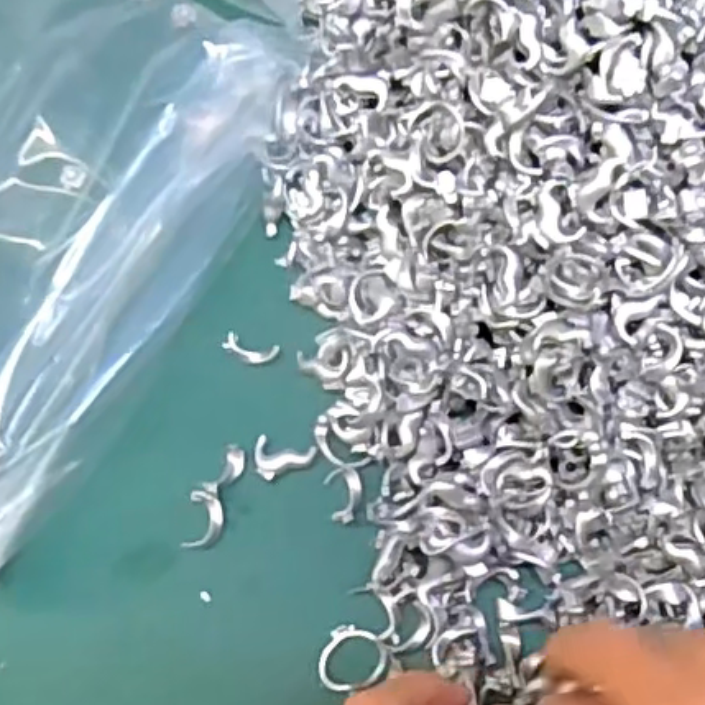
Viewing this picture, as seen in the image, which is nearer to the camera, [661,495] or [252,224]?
[661,495]

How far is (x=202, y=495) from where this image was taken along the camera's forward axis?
0.311m

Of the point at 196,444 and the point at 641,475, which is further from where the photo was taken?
the point at 196,444

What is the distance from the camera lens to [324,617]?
297mm

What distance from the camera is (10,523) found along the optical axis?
11.48 inches

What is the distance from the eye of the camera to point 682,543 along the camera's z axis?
27.4 centimetres

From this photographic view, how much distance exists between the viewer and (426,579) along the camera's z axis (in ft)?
0.941

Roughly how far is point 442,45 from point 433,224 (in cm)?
5.6

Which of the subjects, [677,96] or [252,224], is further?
[252,224]

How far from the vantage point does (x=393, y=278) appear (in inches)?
12.47

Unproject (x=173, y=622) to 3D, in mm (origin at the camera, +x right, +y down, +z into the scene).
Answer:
(-57, 86, 301)

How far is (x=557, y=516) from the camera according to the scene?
0.294m

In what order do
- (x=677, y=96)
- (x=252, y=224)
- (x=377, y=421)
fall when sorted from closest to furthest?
1. (x=677, y=96)
2. (x=377, y=421)
3. (x=252, y=224)

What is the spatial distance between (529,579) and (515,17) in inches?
6.73

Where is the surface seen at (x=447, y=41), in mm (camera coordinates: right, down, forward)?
(31, -98, 308)

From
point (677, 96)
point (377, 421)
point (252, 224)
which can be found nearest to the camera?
point (677, 96)

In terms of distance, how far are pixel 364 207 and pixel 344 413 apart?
0.073m

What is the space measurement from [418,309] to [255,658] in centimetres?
12.2

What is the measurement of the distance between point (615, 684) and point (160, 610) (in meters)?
0.150

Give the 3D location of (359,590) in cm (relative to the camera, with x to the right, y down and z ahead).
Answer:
(0.2, 7.6, 29.8)

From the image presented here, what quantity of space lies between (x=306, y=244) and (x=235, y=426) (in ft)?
0.220

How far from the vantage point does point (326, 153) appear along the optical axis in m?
0.332

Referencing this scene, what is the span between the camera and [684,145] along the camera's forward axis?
0.271 metres
